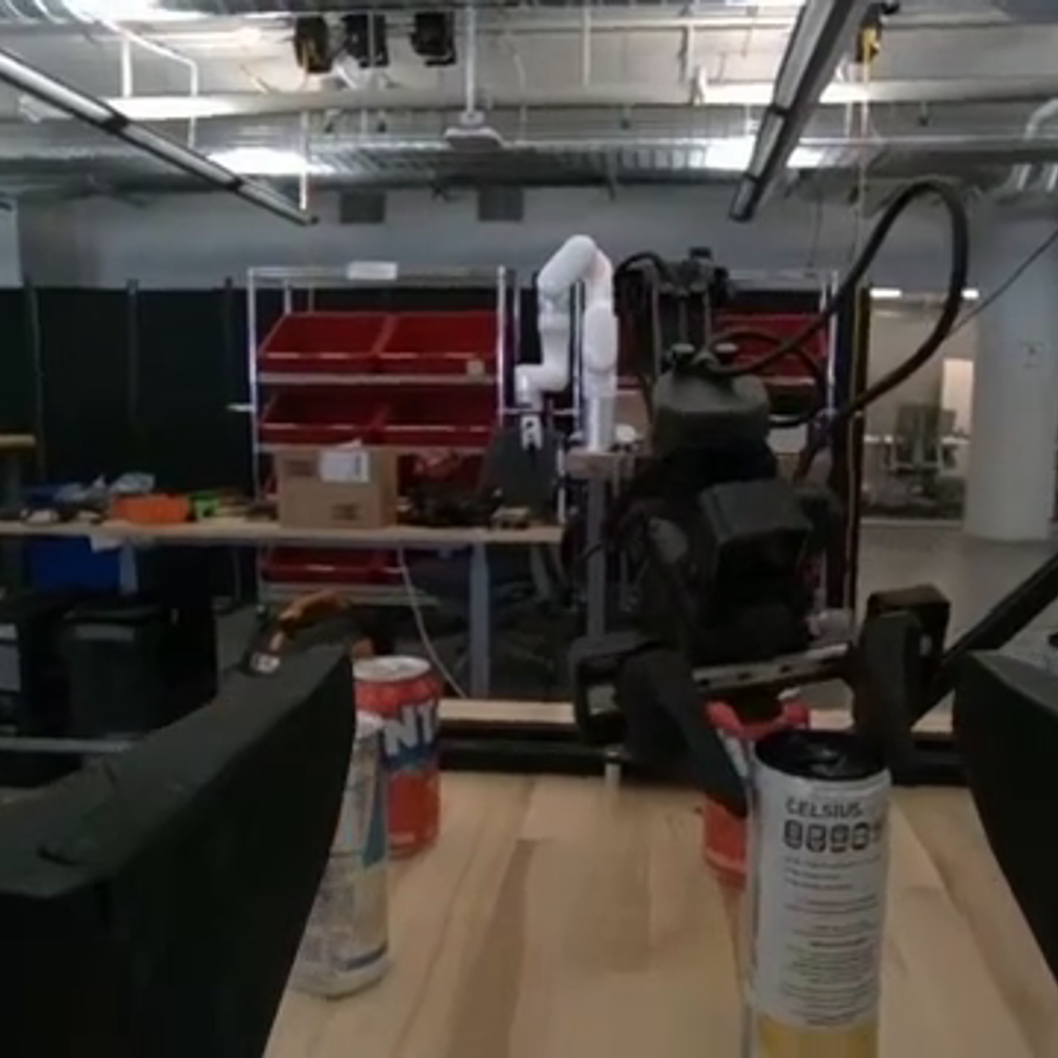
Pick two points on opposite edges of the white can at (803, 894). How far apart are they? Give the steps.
True size ≈ 5.4 cm
Endpoints: (748, 892), (884, 898)
Size in pixels = √((884 − 748)² + (898 − 892)²) = 136 px
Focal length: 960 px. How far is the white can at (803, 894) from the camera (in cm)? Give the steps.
Distance = focal length × true size ÷ size in pixels = 960 × 5.4 ÷ 136 = 38.1 cm
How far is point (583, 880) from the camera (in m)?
0.60
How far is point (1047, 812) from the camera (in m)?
0.09
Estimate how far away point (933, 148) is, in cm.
491.6
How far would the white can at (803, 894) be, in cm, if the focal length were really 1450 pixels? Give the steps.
Distance = focal length × true size ÷ size in pixels = 1450 × 5.4 ÷ 136 = 57.6 cm
